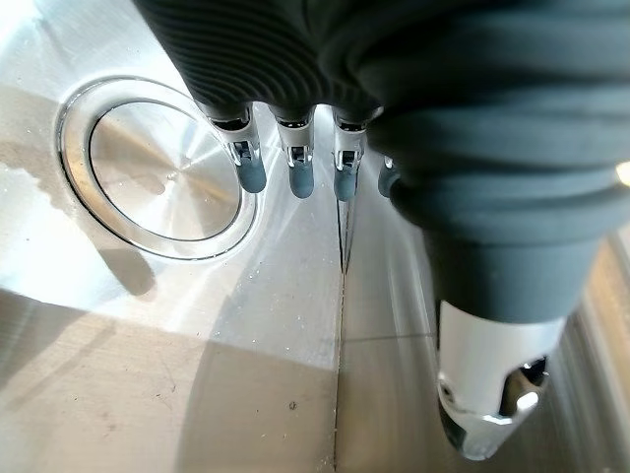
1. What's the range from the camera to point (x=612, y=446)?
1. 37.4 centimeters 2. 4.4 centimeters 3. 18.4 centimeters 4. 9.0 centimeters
3
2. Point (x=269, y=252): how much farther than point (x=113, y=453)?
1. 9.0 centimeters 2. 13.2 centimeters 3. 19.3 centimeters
2
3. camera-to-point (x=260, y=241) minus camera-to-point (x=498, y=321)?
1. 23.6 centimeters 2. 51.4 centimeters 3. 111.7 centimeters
1
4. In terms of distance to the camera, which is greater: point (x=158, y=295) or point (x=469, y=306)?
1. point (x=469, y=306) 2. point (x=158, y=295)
2
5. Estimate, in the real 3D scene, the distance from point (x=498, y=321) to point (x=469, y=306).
0.6 centimeters
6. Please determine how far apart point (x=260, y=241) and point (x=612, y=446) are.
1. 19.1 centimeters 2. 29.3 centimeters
2
